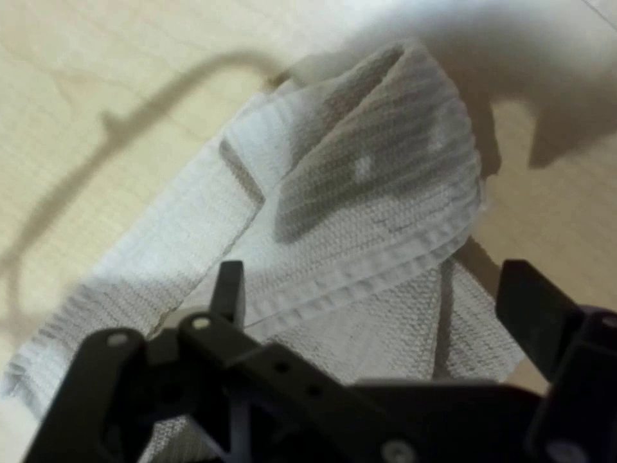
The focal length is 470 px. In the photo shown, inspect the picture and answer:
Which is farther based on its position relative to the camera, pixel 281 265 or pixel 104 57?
pixel 104 57

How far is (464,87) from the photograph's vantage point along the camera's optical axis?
0.234 meters

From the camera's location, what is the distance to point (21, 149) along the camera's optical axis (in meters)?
0.228

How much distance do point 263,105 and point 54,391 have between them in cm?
18.2

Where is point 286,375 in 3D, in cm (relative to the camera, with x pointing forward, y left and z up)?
(8.9, 0.4, -2.7)

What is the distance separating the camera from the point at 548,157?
0.781ft

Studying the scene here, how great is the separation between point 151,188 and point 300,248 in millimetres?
84

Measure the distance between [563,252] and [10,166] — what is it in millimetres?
281

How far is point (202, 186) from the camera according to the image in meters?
0.224

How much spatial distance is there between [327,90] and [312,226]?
0.202ft

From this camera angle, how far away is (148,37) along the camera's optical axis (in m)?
0.225

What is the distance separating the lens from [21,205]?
231 millimetres

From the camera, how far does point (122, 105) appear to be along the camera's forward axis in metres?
0.228

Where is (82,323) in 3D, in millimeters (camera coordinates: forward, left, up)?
(234, 115, -47)

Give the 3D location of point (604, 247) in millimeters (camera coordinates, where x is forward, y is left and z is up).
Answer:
(244, -148, -8)

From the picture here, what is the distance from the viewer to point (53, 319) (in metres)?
0.235

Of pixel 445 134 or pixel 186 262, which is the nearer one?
pixel 445 134

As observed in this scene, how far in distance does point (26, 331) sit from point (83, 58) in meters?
0.143

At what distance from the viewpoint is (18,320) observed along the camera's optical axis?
9.42 inches

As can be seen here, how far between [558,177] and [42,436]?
0.241 meters

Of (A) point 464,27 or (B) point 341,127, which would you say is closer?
(B) point 341,127
